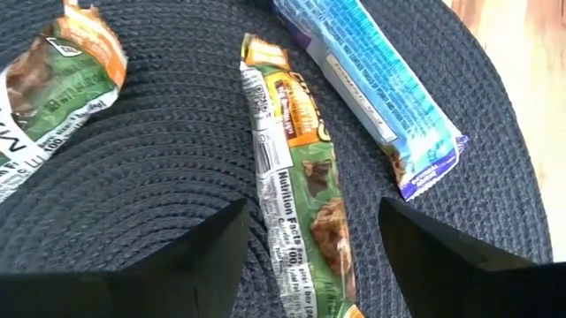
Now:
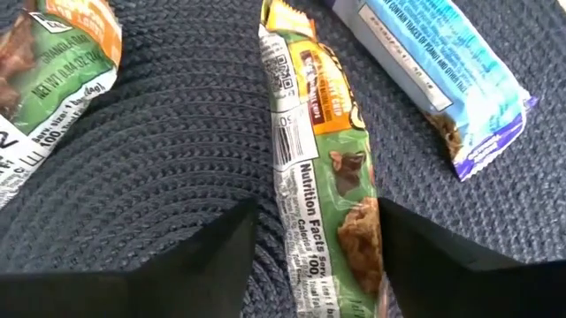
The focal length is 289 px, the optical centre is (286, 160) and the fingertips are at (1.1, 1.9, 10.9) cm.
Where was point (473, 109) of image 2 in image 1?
[414, 143]
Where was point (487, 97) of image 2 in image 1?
[425, 134]
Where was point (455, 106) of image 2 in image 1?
[400, 140]
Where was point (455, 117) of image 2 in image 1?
[399, 149]
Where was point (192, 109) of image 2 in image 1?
[180, 126]
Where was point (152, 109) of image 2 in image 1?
[145, 124]
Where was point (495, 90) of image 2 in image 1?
[432, 129]
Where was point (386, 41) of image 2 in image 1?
[346, 83]
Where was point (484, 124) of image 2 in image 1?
[423, 156]
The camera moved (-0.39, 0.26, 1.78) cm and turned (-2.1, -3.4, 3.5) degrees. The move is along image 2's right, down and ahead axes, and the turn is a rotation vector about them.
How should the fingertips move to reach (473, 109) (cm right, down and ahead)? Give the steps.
Match in image 1: (414, 143)
Lens distortion: small
With the camera's turn undone = (414, 143) rotated by (2.1, 3.4, -3.5) degrees = (434, 123)
Disparity in x = 434 - 473 = -39 px
Pixels from centre = 434 - 286 = 148 px
Depth = (focal length × move right - pixels from centre × move ahead) / disparity = (289 × (-0.39) - 148 × 1.78) / (-39) = (-112.71 - 263.44) / (-39) = -376.15 / (-39) = 9.6 cm
Right of the camera = (x - centre x) × depth / focal length = (473 - 286) × 9.6 / 289 = 6.2 cm
Down from the camera = (y - centre y) × depth / focal length = (109 - 160) × 9.6 / 289 = -1.7 cm
From the fingertips = (right, down, depth) - fingertips = (6.2, -1.7, 9.6) - (1.1, 1.9, 10.9) = (5.1, -3.6, -1.3) cm
Would the fingertips close on that exact spot? no
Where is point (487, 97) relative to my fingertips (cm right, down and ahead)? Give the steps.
Match in image 1: (425, 134)
Lens distortion: small
With the camera's turn undone = (425, 134) rotated by (2.1, 3.4, -3.5) degrees = (445, 113)
Disparity in x = 445 - 487 = -42 px
Pixels from centre = 445 - 286 = 159 px
Depth = (focal length × move right - pixels from centre × move ahead) / disparity = (289 × (-0.39) - 159 × 1.78) / (-42) = (-112.71 - 283.02) / (-42) = -395.73 / (-42) = 9.4 cm
Right of the camera = (x - centre x) × depth / focal length = (487 - 286) × 9.4 / 289 = 6.5 cm
Down from the camera = (y - centre y) × depth / focal length = (97 - 160) × 9.4 / 289 = -2.0 cm
From the fingertips = (right, down, depth) - fingertips = (6.5, -2.0, 9.4) - (1.1, 1.9, 10.9) = (5.4, -3.9, -1.5) cm
Would the fingertips close on that exact spot? no
